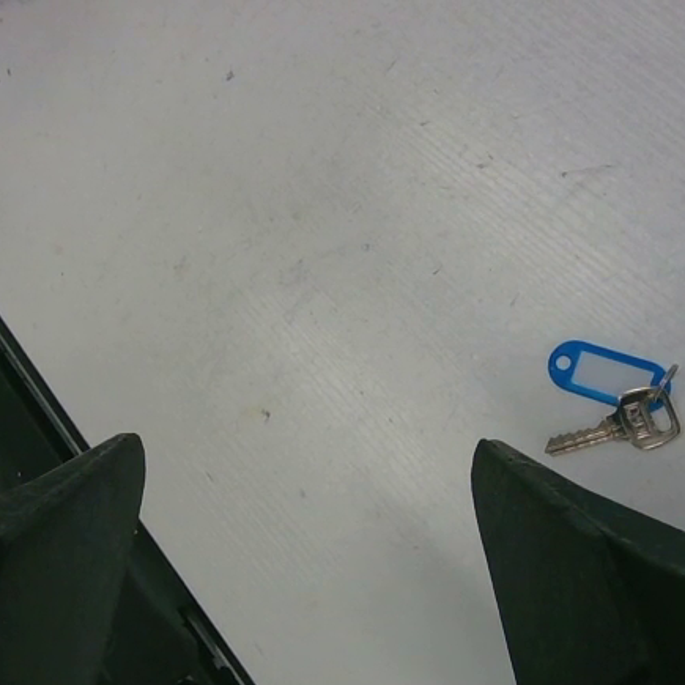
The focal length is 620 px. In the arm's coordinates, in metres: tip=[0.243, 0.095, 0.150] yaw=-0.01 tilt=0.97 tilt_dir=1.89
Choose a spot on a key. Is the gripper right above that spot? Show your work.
Key: at (632, 424)
Where the gripper would land: (451, 423)
Gap right in the picture ≈ 0.076 m
Gap up in the picture ≈ 0.002 m
Picture right, in the arm's axes = (cos(yaw), sin(yaw)) = (cos(-0.01), sin(-0.01)) = (1.000, -0.010)
Picture up, in the arm's axes = (-sin(yaw), cos(yaw)) = (0.010, 1.000)
Move = gap right · picture right + gap up · picture up = 0.076 · (1.000, -0.010) + 0.002 · (0.010, 1.000) = (0.076, 0.001) m
Goal = tip + move = (0.243, 0.095) + (0.076, 0.001) = (0.319, 0.096) m
Distance to move = √(0.076² + 0.001²) = 0.076 m
Lined up (within 0.02 m)? 0.076 ≥ 0.02, so no
